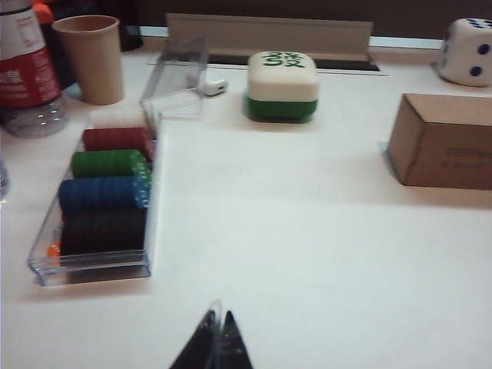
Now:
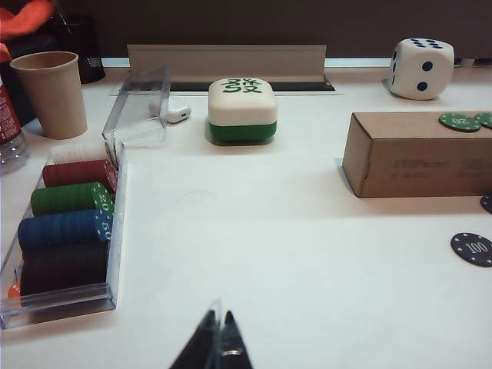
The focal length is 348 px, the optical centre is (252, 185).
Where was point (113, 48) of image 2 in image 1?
[152, 15]
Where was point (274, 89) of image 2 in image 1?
[316, 65]
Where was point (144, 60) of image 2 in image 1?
[182, 30]
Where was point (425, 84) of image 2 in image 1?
[479, 69]
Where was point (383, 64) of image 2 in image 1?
[432, 46]
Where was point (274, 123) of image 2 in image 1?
[315, 101]
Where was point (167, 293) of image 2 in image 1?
[202, 265]
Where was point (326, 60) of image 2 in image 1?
[371, 38]
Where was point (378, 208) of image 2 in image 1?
[423, 197]
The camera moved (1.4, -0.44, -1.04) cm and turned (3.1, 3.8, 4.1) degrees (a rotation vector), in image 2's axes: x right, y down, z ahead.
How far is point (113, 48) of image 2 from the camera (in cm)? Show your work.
In image 1: (152, 15)
Lens distortion: small
With the camera's turn undone = (152, 15) rotated by (-3.1, -3.8, -4.1) degrees = (118, 43)
Disparity in x = 118 - 113 = 5 px, too small to triangulate
Depth: about 67.5 cm
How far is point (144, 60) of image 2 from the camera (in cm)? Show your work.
In image 1: (182, 30)
Lens distortion: small
With the camera's turn undone = (182, 30) rotated by (-3.1, -3.8, -4.1) degrees = (149, 56)
Disparity in x = 149 - 144 = 5 px, too small to triangulate
Depth: about 66.1 cm
